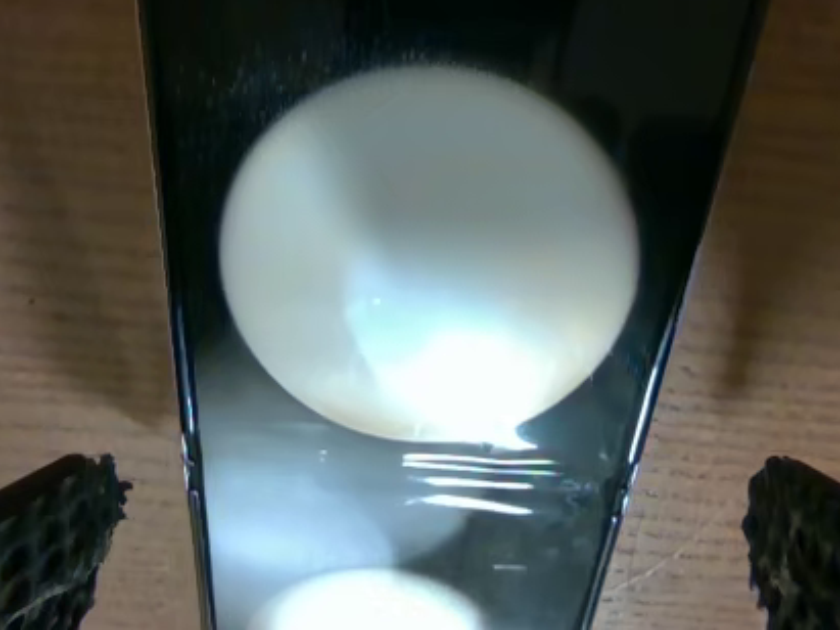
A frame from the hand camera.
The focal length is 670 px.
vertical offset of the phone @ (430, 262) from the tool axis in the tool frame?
up by 34 mm
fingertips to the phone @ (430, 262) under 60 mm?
yes
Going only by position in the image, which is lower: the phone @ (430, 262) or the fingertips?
the fingertips
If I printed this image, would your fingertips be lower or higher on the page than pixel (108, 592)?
higher
